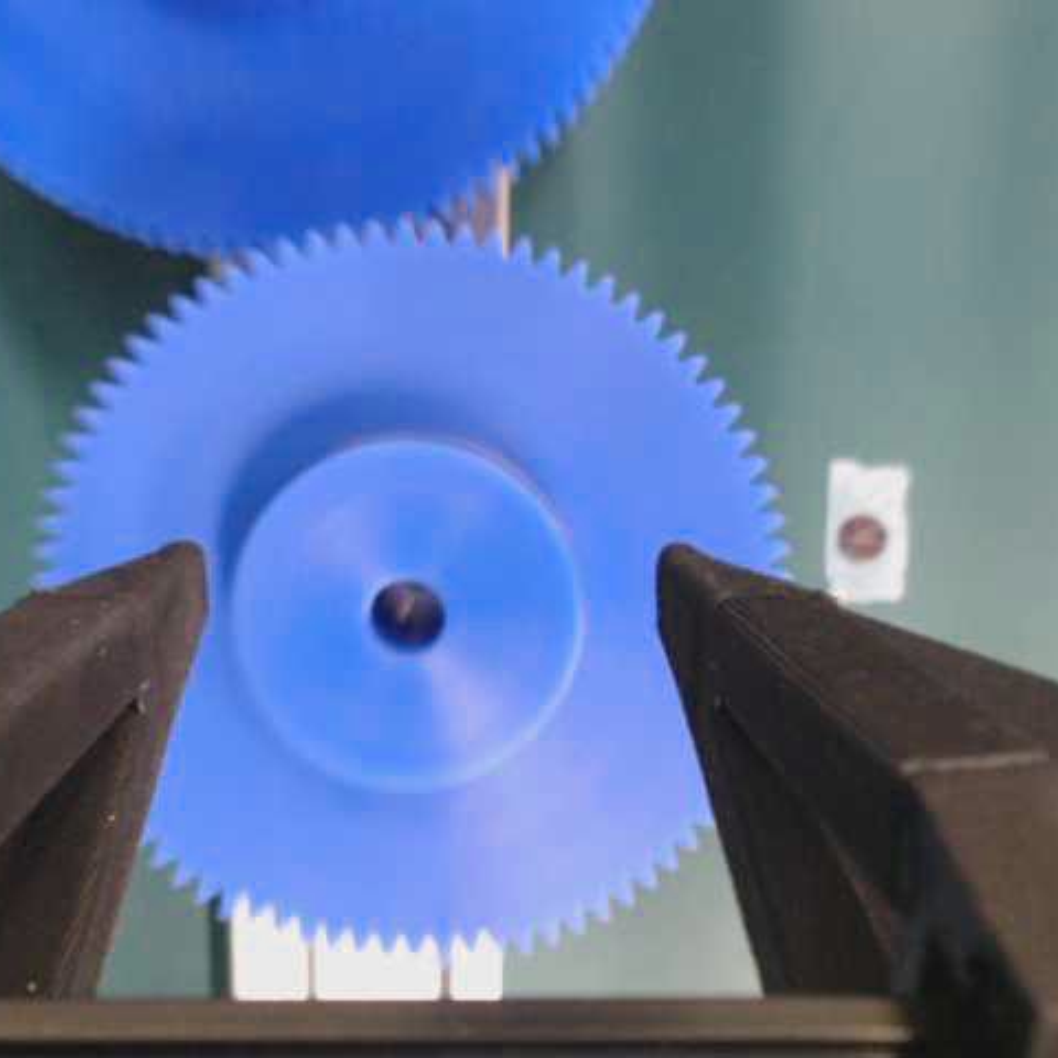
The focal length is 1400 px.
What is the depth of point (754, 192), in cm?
30.9
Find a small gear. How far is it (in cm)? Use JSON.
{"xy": [411, 607], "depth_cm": 24.6}
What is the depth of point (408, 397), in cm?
24.7
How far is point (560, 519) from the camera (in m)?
0.249
